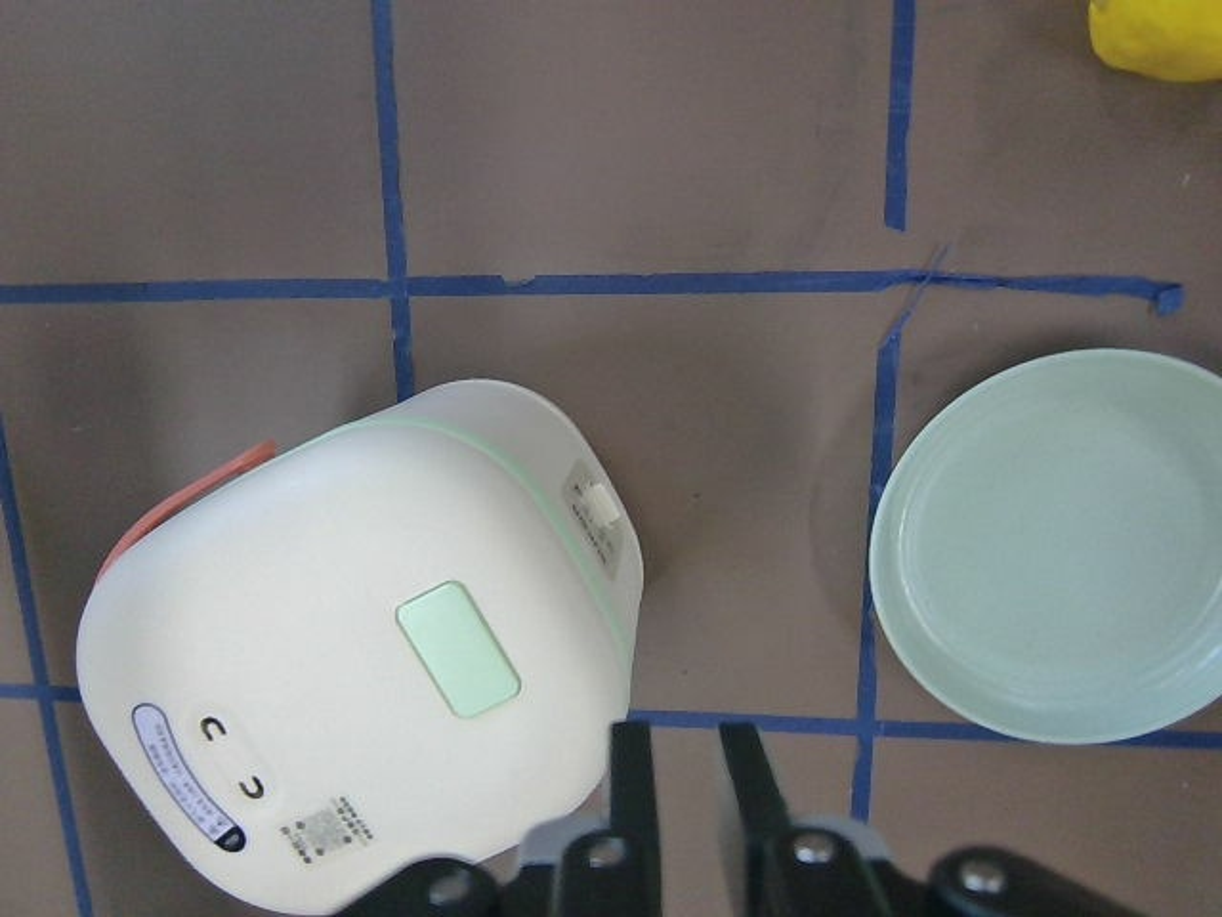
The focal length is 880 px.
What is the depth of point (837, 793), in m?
0.489
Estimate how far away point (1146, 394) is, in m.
0.407
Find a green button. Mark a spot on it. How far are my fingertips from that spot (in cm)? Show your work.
Where the fingertips would meet: pixel (682, 784), depth ≈ 16.0 cm
Green button: pixel (447, 631), depth ≈ 28.7 cm
Forward = object depth − fingertip depth = 28.7 − 16.0 = 12.7 cm
Right of the fingertips ≈ -6.8 cm
Down from the fingertips ≈ -0.2 cm
Straight-line distance = √(forward² + right² + down²) = √(12.7² + (-6.8)² + (-0.2)²) = 14.4 cm
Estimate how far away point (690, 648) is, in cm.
47.9
